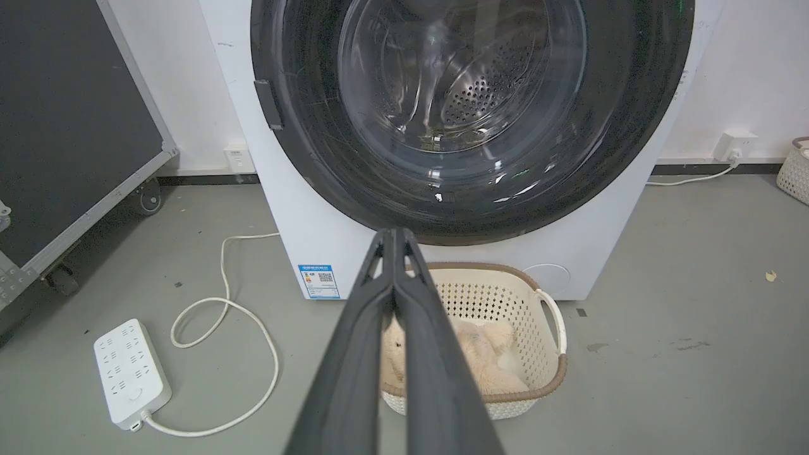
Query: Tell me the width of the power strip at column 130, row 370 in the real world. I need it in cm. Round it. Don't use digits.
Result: Eleven centimetres.
